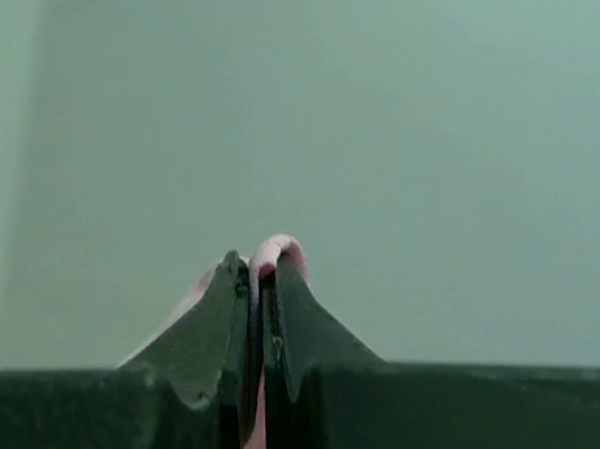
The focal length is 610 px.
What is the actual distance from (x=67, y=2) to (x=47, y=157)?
10.76 inches

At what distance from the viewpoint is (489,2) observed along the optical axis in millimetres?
803

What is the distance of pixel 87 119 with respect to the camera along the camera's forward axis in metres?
0.982

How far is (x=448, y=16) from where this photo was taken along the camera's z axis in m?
0.818

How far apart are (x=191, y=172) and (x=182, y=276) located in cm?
15.7

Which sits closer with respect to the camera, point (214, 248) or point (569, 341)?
point (569, 341)

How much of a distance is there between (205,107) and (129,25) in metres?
0.207

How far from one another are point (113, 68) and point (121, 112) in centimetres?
7.7

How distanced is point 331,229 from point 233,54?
30.7 cm

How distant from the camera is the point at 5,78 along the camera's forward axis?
0.999 meters

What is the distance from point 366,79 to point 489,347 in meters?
0.385

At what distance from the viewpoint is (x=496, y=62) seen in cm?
79.7

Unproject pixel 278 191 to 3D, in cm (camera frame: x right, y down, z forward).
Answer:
(-3.2, -4.9, 87.8)

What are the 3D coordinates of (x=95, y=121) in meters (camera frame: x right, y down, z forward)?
(-0.338, -0.170, 0.976)

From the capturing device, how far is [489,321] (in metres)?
0.785

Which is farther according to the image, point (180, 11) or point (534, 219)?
point (180, 11)

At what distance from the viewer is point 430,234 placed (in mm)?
812

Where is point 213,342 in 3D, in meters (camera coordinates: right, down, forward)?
(-0.013, 0.017, 0.091)

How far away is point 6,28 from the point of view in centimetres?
98.9

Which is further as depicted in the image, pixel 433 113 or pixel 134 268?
pixel 134 268

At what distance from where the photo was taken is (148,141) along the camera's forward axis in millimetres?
945
